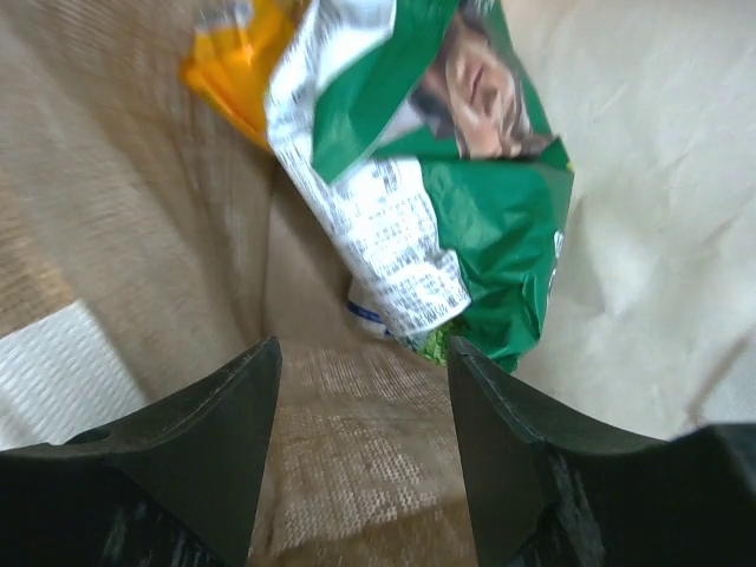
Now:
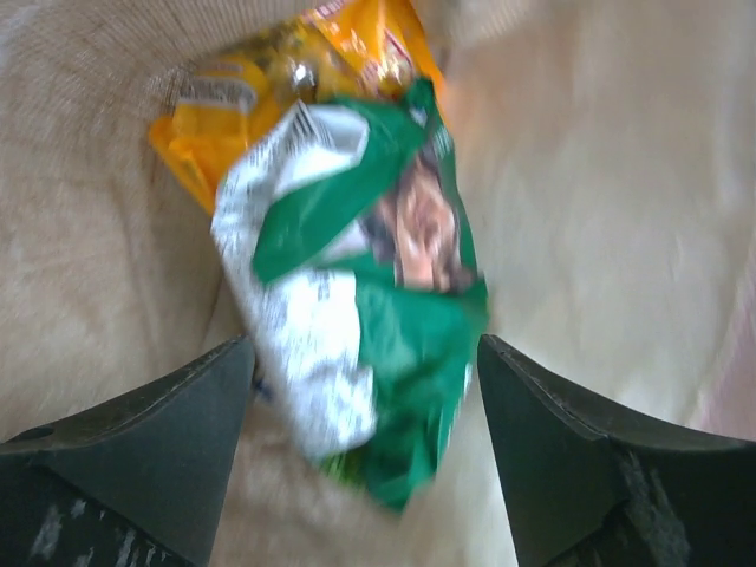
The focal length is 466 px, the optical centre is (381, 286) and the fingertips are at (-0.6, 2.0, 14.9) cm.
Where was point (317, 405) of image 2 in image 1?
[407, 295]
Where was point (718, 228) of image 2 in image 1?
out of view
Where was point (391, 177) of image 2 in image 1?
[434, 46]
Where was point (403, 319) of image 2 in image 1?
[478, 194]
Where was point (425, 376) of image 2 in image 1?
[513, 247]
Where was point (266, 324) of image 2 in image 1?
[341, 226]
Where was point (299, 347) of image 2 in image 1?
[377, 242]
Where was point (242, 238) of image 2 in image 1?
[299, 145]
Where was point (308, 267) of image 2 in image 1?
[368, 159]
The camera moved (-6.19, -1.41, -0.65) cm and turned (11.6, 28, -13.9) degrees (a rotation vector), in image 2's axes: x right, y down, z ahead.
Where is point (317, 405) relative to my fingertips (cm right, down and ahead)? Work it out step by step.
In image 1: (407, 295)
Lens distortion: small
With the camera's turn undone = (407, 295) rotated by (-11.6, -28, 13.9) degrees = (148, 374)
Disparity in x = 148 − 317 = -169 px
Pixels from centre = 148 − 381 = -233 px
Depth = (focal length × move right − pixels from centre × move ahead) / disparity = (466 × (-6.19) − (-233) × (-0.65)) / (-169) = (-2884.54 − 151.45) / (-169) = -3035.99 / (-169) = 18.0 cm
Right of the camera = (x − centre x) × depth / focal length = (317 − 381) × 18.0 / 466 = -2.5 cm
Down from the camera = (y − centre y) × depth / focal length = (405 − 286) × 18.0 / 466 = 4.6 cm
Offset = (right, down, depth) − fingertips = (-2.5, 4.6, 18.0) − (-0.6, 2.0, 14.9) = (-1.9, 2.6, 3.1) cm
Between the fingers? no
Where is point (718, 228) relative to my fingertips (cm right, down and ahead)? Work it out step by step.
In image 1: out of view, so can't triangulate
Depth ≈ 21.4 cm
Right of the camera ≈ 15.8 cm
Down from the camera ≈ -2.7 cm
Offset = (right, down, depth) − fingertips = (15.8, -2.7, 21.4) − (-0.6, 2.0, 14.9) = (16.4, -4.7, 6.5) cm
Between the fingers? no
